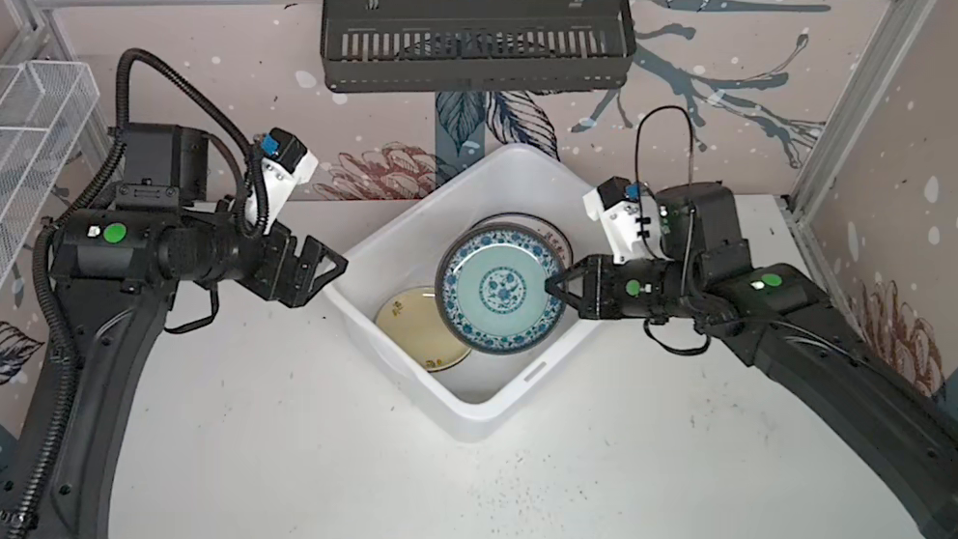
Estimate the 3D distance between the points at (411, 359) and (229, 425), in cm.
29.9
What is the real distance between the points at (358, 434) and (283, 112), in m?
0.531
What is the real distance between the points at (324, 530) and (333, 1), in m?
0.689
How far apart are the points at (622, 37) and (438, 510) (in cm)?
66.5
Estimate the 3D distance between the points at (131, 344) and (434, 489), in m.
0.494
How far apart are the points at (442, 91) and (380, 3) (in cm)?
20.9
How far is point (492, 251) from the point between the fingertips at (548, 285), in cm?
7.5
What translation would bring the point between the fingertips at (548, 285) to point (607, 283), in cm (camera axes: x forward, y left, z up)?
-9.4, -4.5, 0.4
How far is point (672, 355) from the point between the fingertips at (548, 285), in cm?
16.4
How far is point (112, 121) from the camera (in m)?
1.142
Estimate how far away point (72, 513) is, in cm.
41.8
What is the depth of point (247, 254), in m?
0.624
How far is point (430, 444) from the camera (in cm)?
95.7
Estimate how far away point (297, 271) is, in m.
0.646
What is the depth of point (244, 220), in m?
0.638
